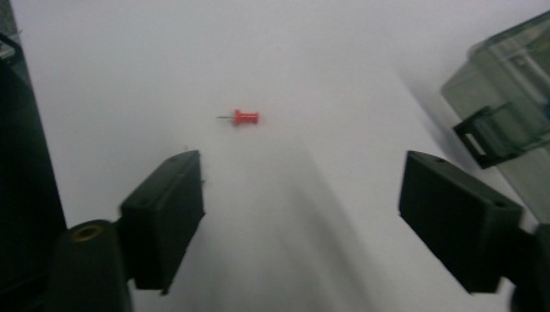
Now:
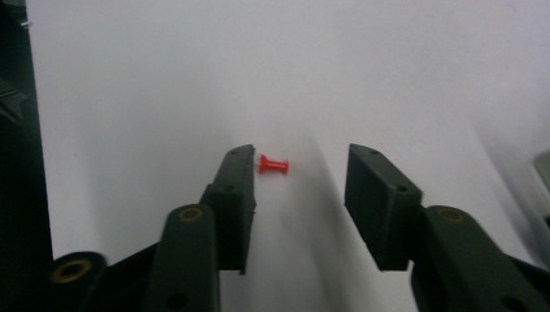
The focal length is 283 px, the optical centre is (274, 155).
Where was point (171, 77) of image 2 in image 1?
[153, 61]
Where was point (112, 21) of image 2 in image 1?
[95, 23]
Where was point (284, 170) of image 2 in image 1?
[255, 120]
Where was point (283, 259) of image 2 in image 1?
[263, 188]
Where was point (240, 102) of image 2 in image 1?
[213, 74]
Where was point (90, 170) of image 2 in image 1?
[90, 143]
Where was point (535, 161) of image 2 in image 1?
[442, 91]
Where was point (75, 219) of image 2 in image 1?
[82, 183]
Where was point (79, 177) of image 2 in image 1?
[81, 149]
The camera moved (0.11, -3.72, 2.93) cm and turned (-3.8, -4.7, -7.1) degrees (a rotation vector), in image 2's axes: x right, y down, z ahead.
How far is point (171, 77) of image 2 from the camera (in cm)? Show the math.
Same point in image 1: (153, 61)
Lens distortion: small
With the camera's turn undone = (153, 61) rotated by (3.8, 4.7, 7.1) degrees = (190, 30)
Shift in y = 30 - 77 = -47 px
Pixels from centre = 30 - 155 = -125 px
Depth = (focal length × move down - pixels from centre × move ahead) / shift = (283 × (-3.72) - (-125) × 2.93) / (-47) = (-1052.76 - (-366.25)) / (-47) = -686.51 / (-47) = 14.6 cm
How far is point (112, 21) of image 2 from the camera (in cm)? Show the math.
Same point in image 1: (95, 23)
Lens distortion: small
With the camera's turn undone = (95, 23) rotated by (3.8, 4.7, 7.1) degrees = (139, -14)
Shift in y = -14 - 21 = -35 px
Pixels from centre = -14 - 155 = -169 px
Depth = (focal length × move down - pixels from centre × move ahead) / shift = (283 × (-3.72) - (-169) × 2.93) / (-35) = (-1052.76 - (-495.17)) / (-35) = -557.59 / (-35) = 15.9 cm
